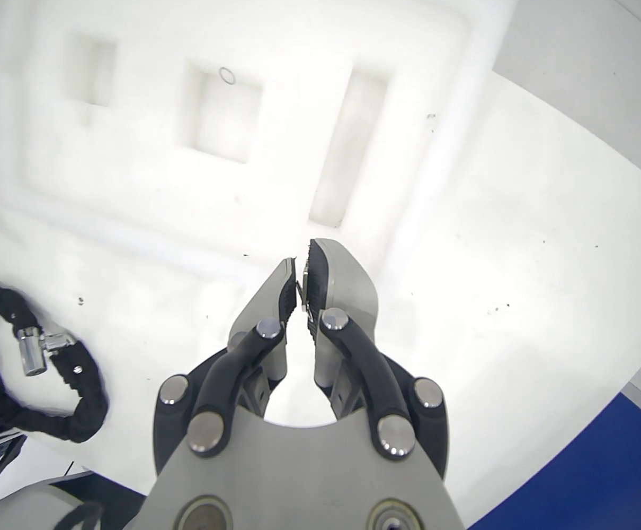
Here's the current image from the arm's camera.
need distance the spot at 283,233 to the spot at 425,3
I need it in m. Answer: 0.150 metres
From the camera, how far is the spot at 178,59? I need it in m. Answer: 0.140 metres
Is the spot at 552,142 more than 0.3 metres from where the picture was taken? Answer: no
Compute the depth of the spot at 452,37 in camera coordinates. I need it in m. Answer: 0.126 metres
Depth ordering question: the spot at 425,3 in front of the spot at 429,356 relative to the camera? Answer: yes
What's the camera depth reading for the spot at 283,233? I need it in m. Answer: 0.174 metres
